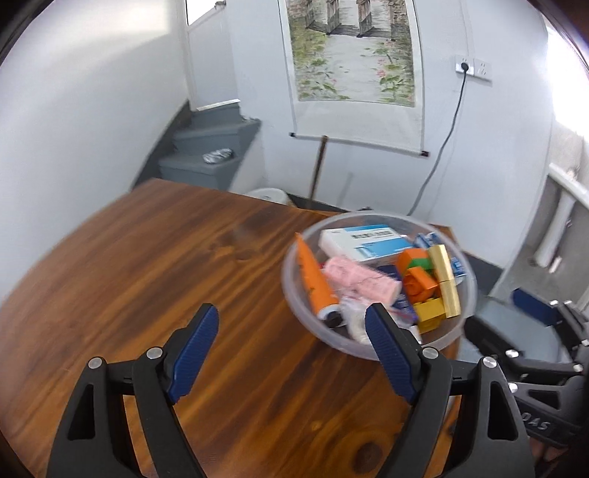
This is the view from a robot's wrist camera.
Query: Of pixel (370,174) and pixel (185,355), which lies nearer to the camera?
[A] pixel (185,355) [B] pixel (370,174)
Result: A
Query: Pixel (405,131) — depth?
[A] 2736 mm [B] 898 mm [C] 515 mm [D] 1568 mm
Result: B
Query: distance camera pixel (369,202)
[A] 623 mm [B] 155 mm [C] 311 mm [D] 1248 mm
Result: D
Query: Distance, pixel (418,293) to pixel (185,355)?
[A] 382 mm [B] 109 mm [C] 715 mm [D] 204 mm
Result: D
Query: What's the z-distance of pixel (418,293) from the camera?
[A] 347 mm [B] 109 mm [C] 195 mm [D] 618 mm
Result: C
